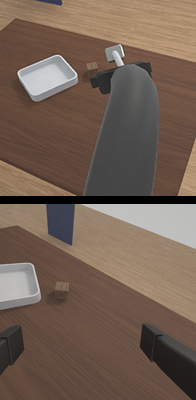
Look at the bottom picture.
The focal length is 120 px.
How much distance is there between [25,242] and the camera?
0.546m

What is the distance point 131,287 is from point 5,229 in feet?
5.310

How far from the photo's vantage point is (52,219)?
7.094 ft

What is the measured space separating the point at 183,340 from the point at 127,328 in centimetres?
17.6

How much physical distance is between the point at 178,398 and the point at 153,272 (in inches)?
90.81

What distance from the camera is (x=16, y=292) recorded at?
351mm

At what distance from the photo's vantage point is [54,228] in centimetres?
225.9

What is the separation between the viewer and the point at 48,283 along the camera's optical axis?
1.347 feet

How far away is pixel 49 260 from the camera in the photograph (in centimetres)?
49.9

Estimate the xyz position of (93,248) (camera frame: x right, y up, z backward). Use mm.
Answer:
(-99, 1065, -2410)

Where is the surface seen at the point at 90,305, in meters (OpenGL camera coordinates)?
(-0.027, -0.010, -0.394)

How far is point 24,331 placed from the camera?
0.287 meters

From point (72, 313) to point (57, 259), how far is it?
291mm

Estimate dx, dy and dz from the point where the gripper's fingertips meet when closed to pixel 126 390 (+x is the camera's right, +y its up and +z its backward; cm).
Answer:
(7.3, -16.2, -16.8)

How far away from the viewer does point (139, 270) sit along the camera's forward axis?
2.239 metres

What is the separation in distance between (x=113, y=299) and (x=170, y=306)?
5.425ft

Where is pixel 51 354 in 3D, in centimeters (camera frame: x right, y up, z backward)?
(-11.0, -12.2, -27.0)

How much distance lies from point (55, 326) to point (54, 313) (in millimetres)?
45

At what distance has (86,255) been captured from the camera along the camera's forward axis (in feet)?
7.203
